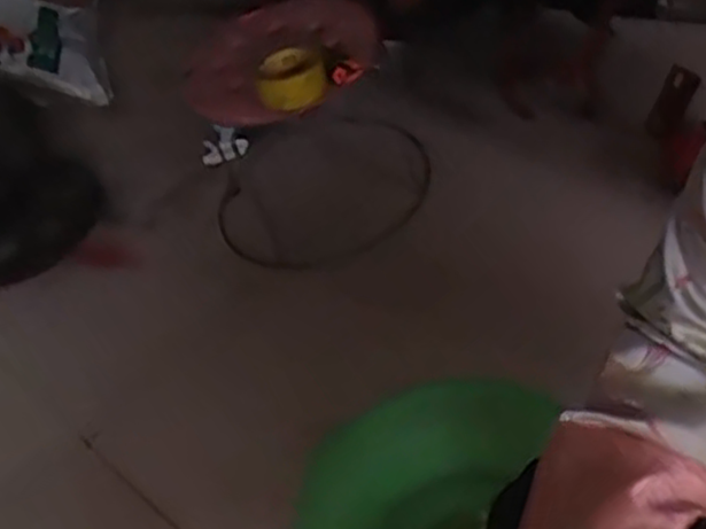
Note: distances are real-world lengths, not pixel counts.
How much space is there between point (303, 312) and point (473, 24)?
1.705 feet

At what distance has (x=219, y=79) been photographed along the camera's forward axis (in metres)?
1.242

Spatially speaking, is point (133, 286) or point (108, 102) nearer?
point (133, 286)

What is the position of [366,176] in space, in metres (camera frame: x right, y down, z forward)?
(0.024, -0.141, 1.363)

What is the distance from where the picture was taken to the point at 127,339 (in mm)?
1330

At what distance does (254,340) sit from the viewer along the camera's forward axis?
1340 millimetres

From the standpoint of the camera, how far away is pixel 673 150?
1166mm

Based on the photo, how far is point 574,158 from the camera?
1.313 m

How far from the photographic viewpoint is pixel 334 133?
1.391 m

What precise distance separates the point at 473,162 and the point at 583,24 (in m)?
0.263

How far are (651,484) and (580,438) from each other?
0.042m

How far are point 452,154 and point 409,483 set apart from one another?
59.7 cm

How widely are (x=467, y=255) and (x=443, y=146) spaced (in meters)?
0.179

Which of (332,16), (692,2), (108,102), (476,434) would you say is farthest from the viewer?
(108,102)

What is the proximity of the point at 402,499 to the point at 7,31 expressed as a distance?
1289 mm

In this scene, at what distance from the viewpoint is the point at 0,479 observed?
1.306 meters

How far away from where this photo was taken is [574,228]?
4.281ft

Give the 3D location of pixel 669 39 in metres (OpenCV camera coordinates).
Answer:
(0.462, -0.328, 1.217)

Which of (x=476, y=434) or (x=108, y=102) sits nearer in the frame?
(x=476, y=434)

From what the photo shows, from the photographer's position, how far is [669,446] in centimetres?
35.0

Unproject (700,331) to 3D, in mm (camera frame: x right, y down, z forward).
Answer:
(151, 29, 356)

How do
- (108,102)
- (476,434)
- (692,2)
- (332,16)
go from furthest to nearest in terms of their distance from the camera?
1. (108,102)
2. (692,2)
3. (332,16)
4. (476,434)

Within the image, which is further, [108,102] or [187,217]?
[108,102]
